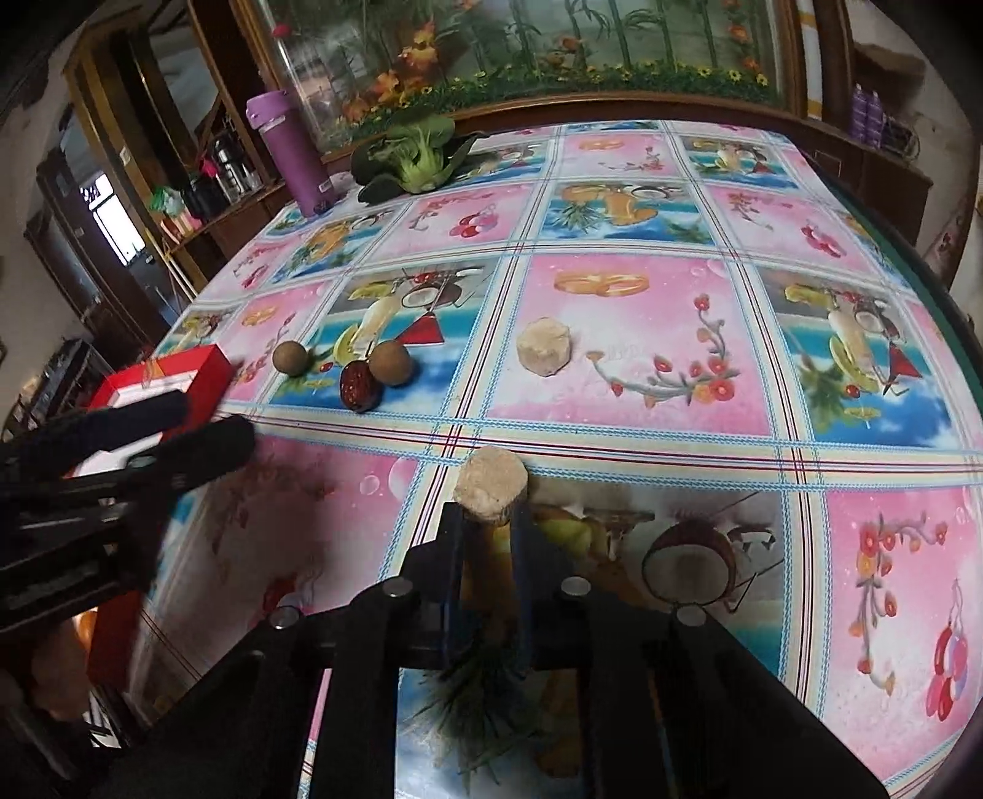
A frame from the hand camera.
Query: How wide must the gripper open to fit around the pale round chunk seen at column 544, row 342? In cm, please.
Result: Around 2.4 cm across.
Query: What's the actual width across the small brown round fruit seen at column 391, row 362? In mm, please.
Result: That'd be about 20 mm.
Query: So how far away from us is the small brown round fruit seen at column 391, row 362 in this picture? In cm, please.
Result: About 17.3 cm from the camera.
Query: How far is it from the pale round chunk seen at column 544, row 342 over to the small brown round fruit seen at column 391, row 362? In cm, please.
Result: It comes to 7.1 cm.
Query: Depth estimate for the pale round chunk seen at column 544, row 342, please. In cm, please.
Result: That's 16.1 cm.
